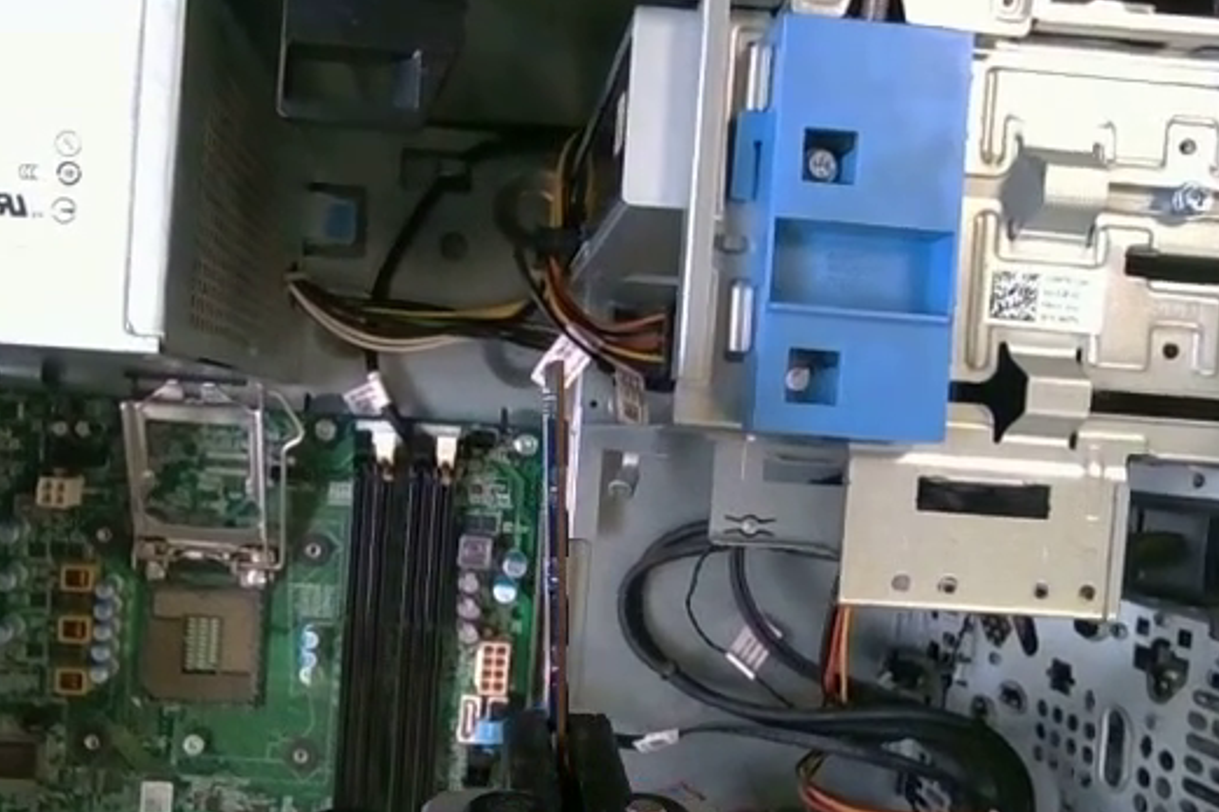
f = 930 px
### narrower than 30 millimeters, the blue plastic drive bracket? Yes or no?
No.

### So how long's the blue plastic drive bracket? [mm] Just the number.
81

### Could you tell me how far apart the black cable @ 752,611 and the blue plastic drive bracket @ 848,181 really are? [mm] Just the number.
175

